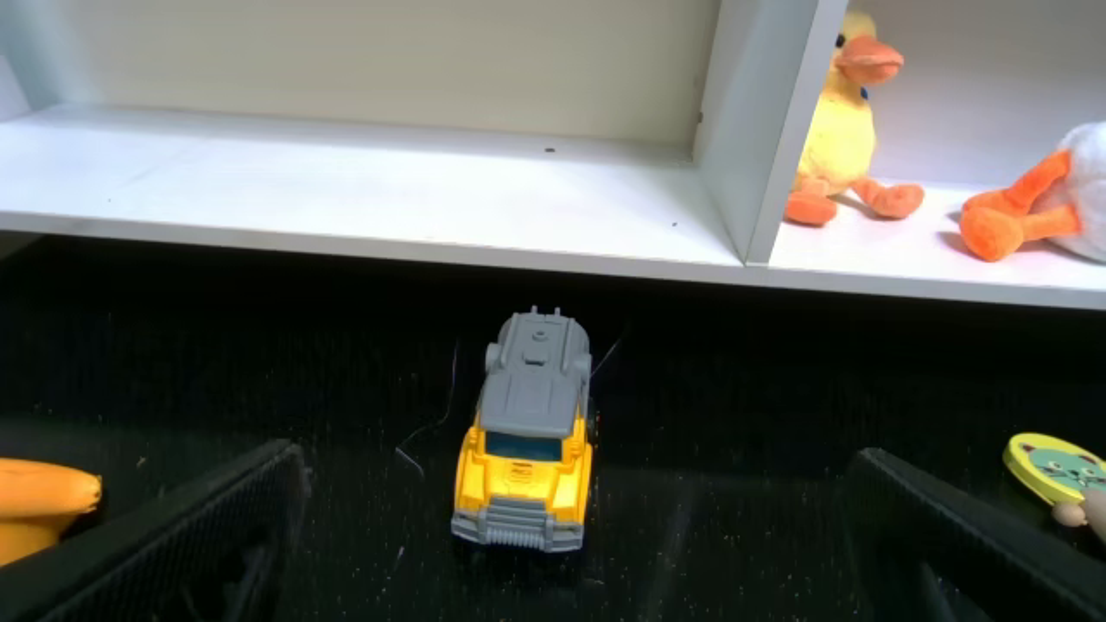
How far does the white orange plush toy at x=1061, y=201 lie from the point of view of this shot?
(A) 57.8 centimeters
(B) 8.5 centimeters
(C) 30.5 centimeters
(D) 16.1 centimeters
C
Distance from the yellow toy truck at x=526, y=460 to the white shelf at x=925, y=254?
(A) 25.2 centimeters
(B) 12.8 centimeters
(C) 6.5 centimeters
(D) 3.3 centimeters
A
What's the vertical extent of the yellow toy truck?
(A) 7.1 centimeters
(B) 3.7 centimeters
A
